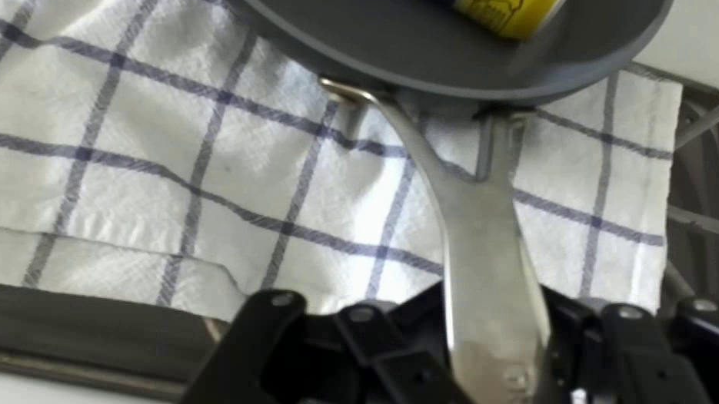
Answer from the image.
Q1. How far would I have to move to get from the surface at (373, 233) to the surface at (377, 351) in a straight line in inches? Roughly is fine.
A1. 4 in

Q2. How far does the camera sit from the surface at (105, 349) in inches? Roughly is fine.
A2. 8 in

Q3. From this vantage point, how far off is the surface at (42, 309) in inches? Roughly is fine.
A3. 8 in

Q4. closer to camera: the surface at (203, 218) or the surface at (494, 356)?
A4. the surface at (494, 356)

